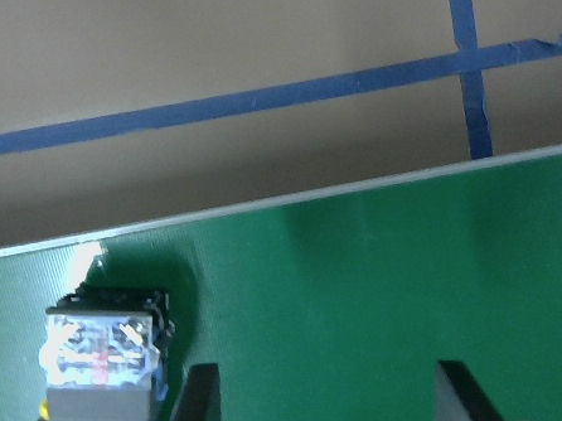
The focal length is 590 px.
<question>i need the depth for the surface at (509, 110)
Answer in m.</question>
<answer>0.266</answer>
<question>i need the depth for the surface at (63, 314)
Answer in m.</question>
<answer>0.198</answer>
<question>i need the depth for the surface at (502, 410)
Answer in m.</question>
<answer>0.210</answer>
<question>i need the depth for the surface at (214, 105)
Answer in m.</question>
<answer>0.270</answer>
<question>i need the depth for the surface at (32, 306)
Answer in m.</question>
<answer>0.213</answer>
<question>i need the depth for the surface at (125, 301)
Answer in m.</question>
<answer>0.205</answer>
